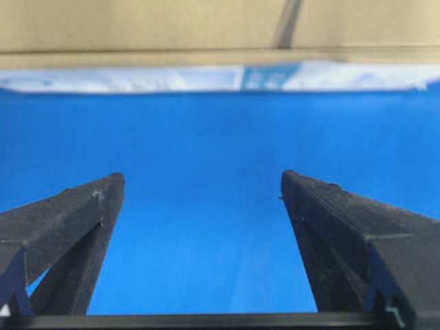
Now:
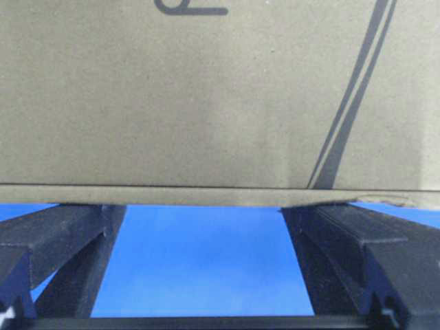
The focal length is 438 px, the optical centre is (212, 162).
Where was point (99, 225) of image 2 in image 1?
on the gripper
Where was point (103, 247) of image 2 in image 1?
on the gripper
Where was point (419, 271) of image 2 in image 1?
on the gripper
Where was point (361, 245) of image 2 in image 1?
on the gripper
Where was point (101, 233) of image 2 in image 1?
on the gripper
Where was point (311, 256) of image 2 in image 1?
on the gripper
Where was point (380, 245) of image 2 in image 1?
on the gripper
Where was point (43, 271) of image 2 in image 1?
on the gripper
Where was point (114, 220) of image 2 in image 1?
on the gripper
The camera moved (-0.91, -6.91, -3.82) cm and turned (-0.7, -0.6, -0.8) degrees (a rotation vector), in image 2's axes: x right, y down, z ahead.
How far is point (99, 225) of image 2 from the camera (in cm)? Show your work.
Same point in image 1: it moves with the camera, so can't triangulate
Depth by eye ≈ 13.6 cm
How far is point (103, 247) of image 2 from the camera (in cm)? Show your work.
Same point in image 1: it moves with the camera, so can't triangulate
Depth by eye ≈ 14.1 cm
